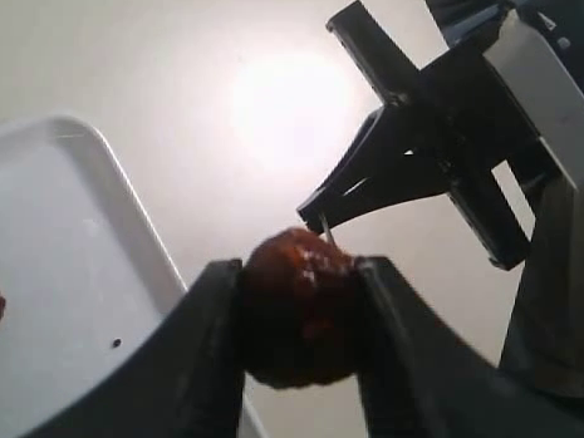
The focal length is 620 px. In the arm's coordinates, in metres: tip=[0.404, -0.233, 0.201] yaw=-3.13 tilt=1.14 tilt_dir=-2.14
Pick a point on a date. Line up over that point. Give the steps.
Date: pixel (300, 323)
Going straight down, the gripper lands at: (300, 303)
Error right in the image ≈ -0.009 m
Error up in the image ≈ -0.007 m
Image right, in the arm's axes = (cos(yaw), sin(yaw)) = (cos(-3.13), sin(-3.13)) = (-1.000, -0.012)
Image up, in the arm's axes = (-sin(yaw), cos(yaw)) = (0.012, -1.000)
Move = error right · image right + error up · image up = -0.009 · (-1.000, -0.012) + (-0.007) · (0.012, -1.000) = (0.009, 0.007) m
Target = tip + move = (0.404, -0.233) + (0.009, 0.007) = (0.413, -0.226) m
Length of the move = √(0.009² + 0.007²) = 0.011 m
Lined up before the move (within 0.02 m)? 0.011 < 0.02, so yes
